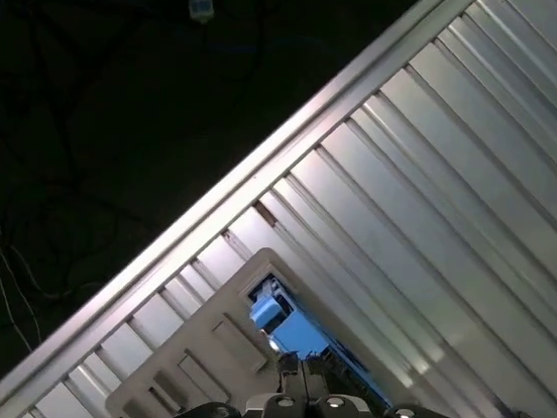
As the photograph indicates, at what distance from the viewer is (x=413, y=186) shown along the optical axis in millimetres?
385

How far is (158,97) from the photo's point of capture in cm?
120.5

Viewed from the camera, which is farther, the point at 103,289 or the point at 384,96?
the point at 384,96

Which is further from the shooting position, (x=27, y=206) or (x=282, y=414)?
(x=27, y=206)

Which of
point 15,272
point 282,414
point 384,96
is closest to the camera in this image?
point 282,414

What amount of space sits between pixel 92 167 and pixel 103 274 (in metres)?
0.322

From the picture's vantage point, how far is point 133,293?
36.6 centimetres

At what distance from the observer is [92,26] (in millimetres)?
1200

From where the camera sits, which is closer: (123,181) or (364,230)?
(364,230)

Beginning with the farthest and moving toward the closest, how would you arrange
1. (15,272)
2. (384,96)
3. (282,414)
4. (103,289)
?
(15,272)
(384,96)
(103,289)
(282,414)

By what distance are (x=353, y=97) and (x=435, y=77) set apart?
0.085 metres

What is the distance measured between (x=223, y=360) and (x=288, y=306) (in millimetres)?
165

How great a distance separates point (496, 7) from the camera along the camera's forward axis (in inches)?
15.95

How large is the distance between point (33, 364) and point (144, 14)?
3.760 ft

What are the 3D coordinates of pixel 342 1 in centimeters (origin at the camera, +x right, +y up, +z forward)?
(20.0, 64.7, 125.9)

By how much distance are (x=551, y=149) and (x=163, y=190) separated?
1002mm

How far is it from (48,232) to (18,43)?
57.5 cm

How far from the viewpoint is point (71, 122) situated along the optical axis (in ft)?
3.898

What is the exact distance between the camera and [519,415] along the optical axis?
14.37 inches

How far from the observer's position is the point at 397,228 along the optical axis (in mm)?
382

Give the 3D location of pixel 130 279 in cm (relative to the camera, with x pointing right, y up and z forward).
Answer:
(-13.7, -6.5, 36.5)

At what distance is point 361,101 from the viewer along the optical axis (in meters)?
0.388

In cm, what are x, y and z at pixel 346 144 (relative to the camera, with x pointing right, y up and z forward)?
(6.5, 6.1, 38.6)
